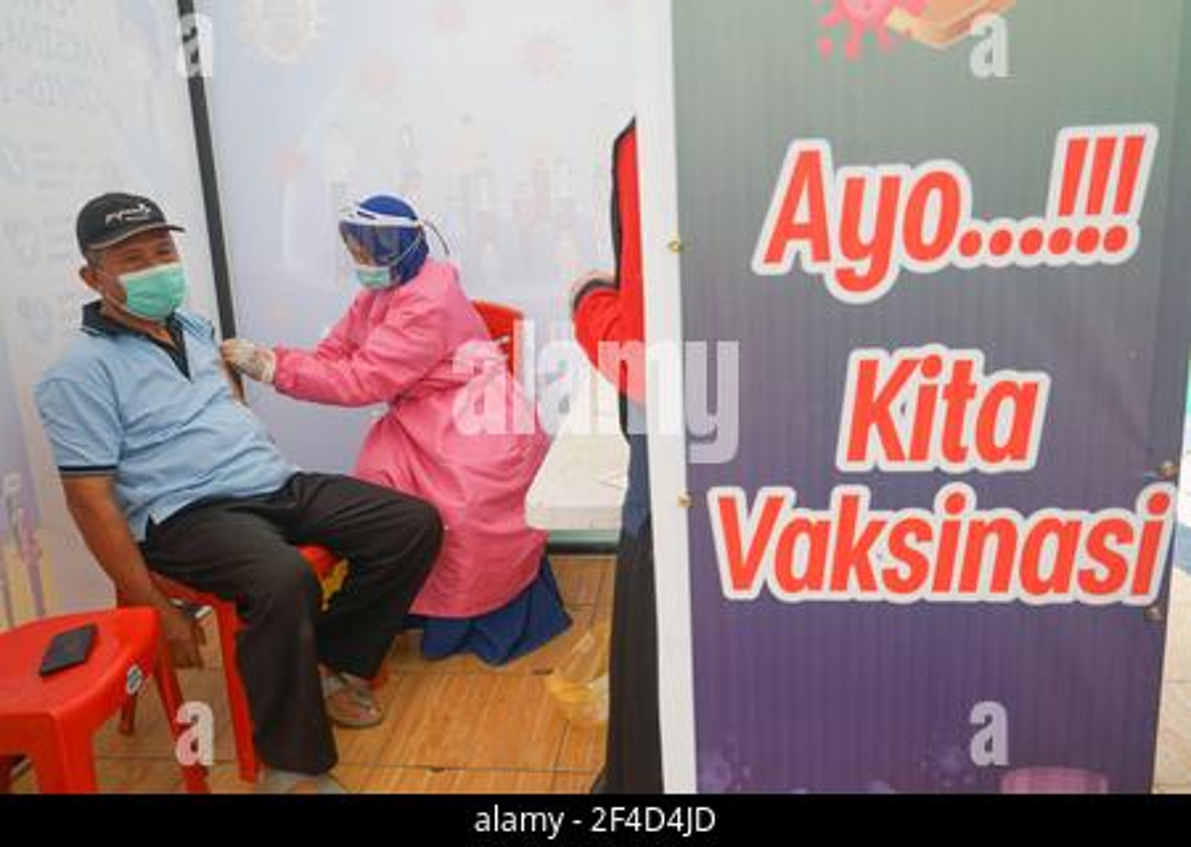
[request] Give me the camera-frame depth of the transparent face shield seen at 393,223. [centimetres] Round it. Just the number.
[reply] 348
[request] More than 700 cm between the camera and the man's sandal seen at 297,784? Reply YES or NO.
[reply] NO
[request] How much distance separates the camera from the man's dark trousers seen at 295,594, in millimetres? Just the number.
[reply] 3005
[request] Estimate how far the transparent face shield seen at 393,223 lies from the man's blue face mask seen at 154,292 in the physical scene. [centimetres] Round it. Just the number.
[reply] 63
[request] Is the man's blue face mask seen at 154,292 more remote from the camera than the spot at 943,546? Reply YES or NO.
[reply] YES
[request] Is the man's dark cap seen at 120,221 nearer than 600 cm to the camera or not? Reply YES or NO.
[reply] YES
